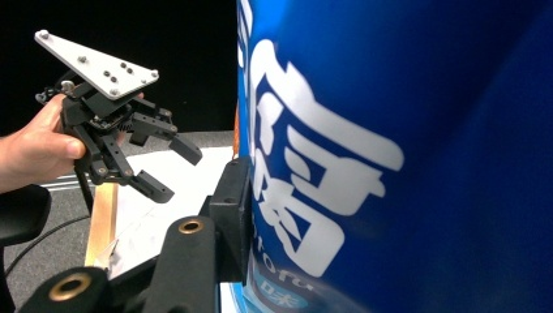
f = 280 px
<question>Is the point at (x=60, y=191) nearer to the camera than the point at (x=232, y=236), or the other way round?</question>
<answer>point at (x=232, y=236)</answer>
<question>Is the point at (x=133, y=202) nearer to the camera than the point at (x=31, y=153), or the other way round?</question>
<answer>point at (x=31, y=153)</answer>
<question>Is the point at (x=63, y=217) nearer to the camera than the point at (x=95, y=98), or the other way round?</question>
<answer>point at (x=95, y=98)</answer>
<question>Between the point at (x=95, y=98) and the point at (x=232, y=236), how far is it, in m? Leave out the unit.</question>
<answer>0.242</answer>
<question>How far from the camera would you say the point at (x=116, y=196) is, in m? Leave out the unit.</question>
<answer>0.406</answer>
